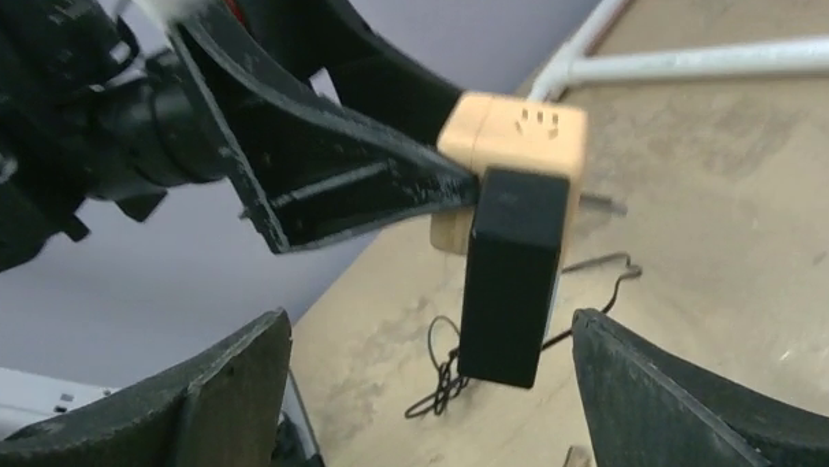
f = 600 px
(1) Does reaching the black plug @ [512, 274] mean moving the hand left or right? Answer in a sentence.
Solution: To reach the black plug @ [512, 274], the hand has to go right.
(2) remaining TCP advance to the black plug @ [512, 274]? Answer in a sentence.
Solution: The axial distance from the jaws to the black plug @ [512, 274] is 3.9 cm.
